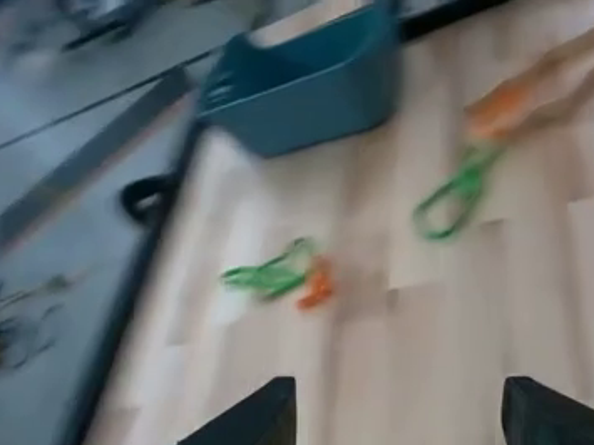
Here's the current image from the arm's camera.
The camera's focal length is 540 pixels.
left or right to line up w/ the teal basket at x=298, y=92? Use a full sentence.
The lateral correction needed for the teal basket at x=298, y=92 is to the left.

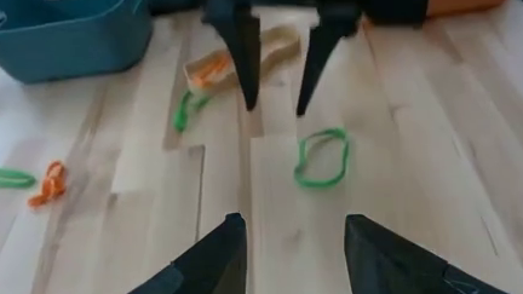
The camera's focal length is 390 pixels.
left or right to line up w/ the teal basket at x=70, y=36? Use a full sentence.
The lateral correction needed for the teal basket at x=70, y=36 is to the left.

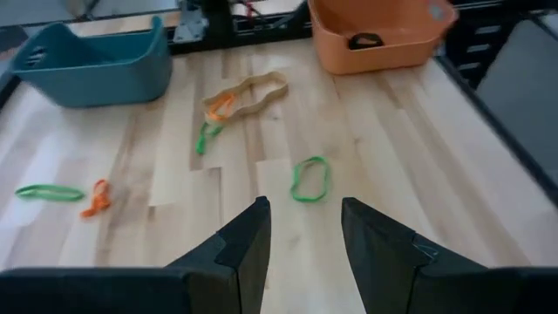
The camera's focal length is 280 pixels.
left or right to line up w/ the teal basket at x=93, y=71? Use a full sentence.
The lateral correction needed for the teal basket at x=93, y=71 is to the left.

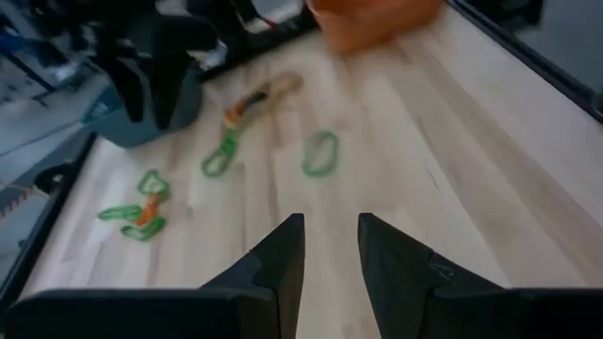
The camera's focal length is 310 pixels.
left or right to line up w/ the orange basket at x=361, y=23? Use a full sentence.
The lateral correction needed for the orange basket at x=361, y=23 is to the right.

